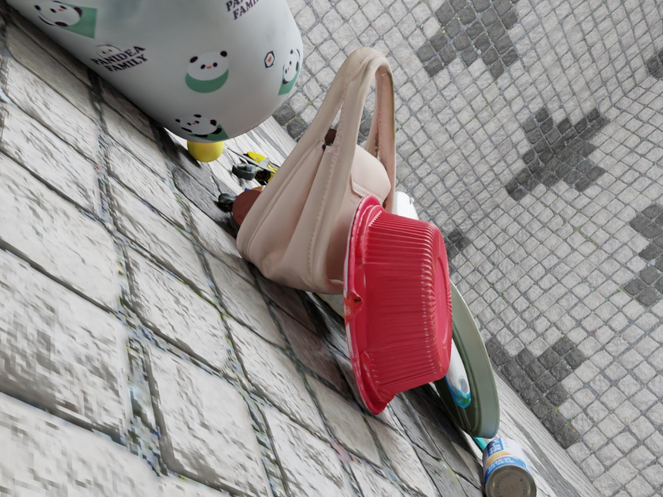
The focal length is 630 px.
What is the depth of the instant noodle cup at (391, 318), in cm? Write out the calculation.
Edge pixels: (376, 197), (374, 414)
True size ≈ 19.0 cm
Size in pixels = √((376 − 374)² + (414 − 197)²) = 217 px
Depth = focal length × true size / size in pixels = 630 × 19.0 / 217 = 55.2 cm
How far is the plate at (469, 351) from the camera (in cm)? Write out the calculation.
Edge pixels: (451, 284), (489, 438)
True size ≈ 20.6 cm
Size in pixels = √((489 − 451)² + (438 − 284)²) = 159 px
Depth = focal length × true size / size in pixels = 630 × 20.6 / 159 = 81.6 cm
